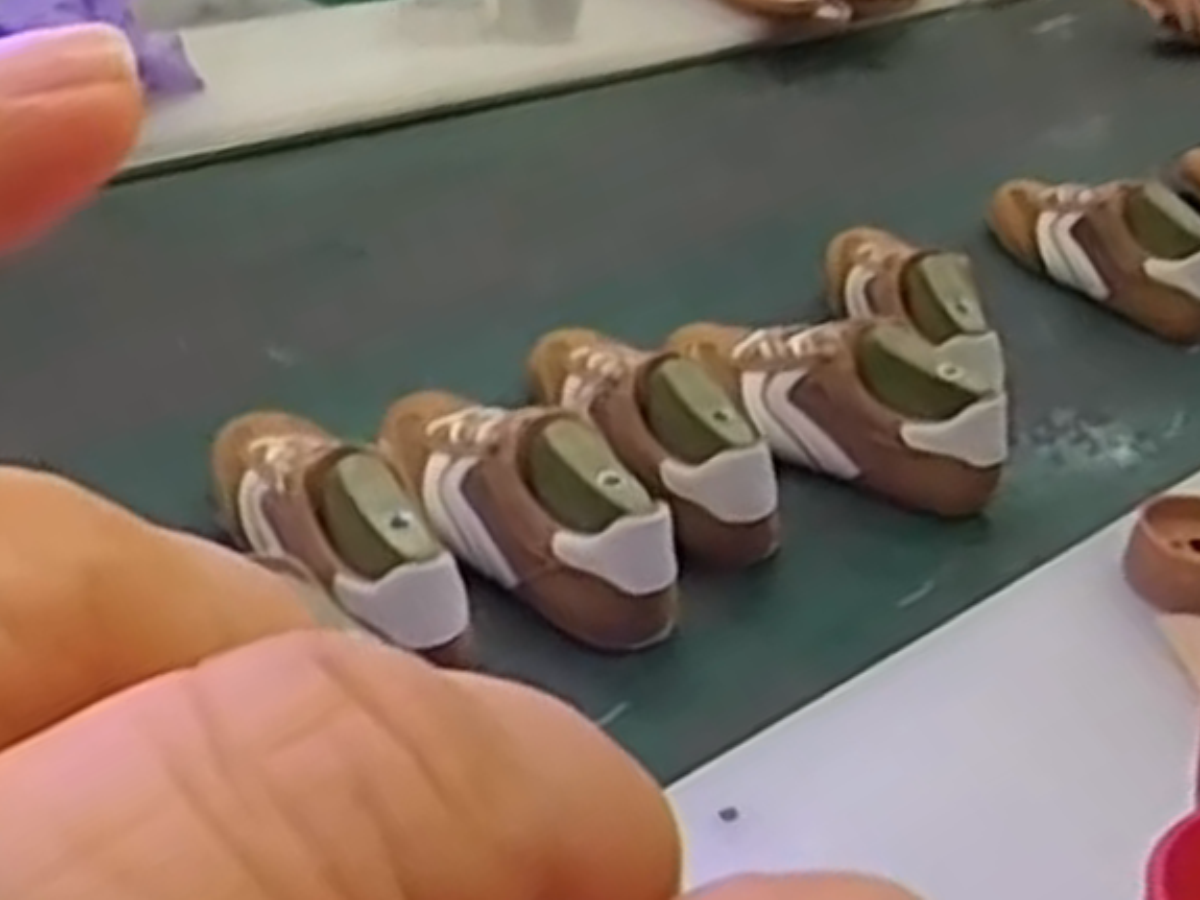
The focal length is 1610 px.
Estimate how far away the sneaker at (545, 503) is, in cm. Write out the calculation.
Opposite edges: (415, 391), (664, 639)
True span parallel to the image plane ≈ 20.5 cm
Span in the image = √((664 - 415)² + (639 - 391)²) = 351 px
Distance = focal length · true span / span in the image = 1610 · 20.5 / 351 = 94.0 cm
